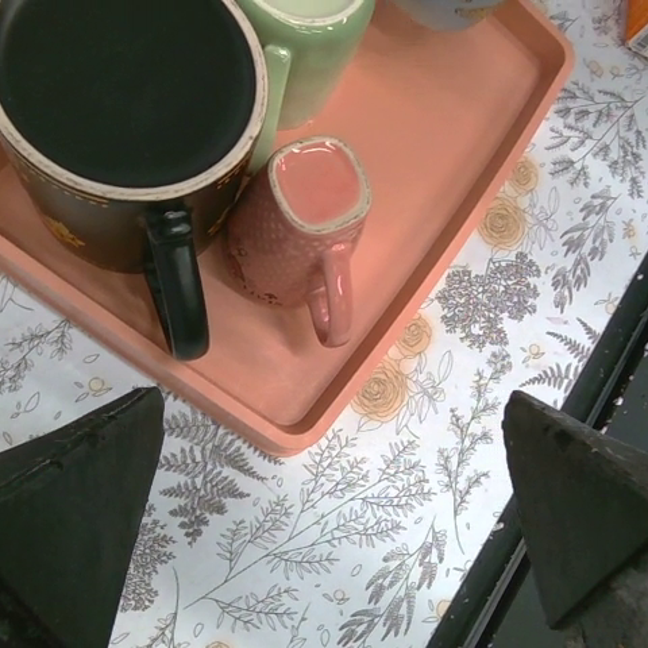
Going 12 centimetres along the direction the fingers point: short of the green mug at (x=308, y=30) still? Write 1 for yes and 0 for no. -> 1
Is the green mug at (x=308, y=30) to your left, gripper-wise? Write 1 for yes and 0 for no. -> 1
